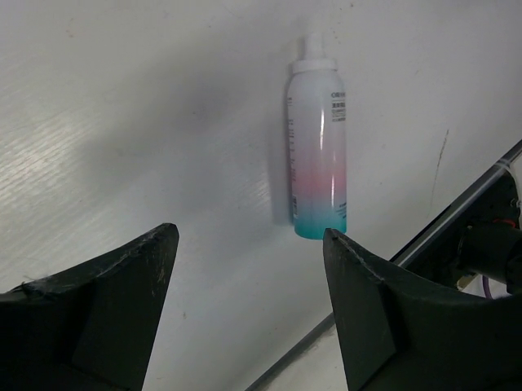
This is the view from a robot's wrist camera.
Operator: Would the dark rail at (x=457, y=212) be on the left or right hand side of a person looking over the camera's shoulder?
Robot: right
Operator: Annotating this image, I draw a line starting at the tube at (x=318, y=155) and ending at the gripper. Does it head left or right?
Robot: left
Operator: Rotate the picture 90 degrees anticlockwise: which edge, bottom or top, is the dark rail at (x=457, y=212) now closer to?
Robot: top
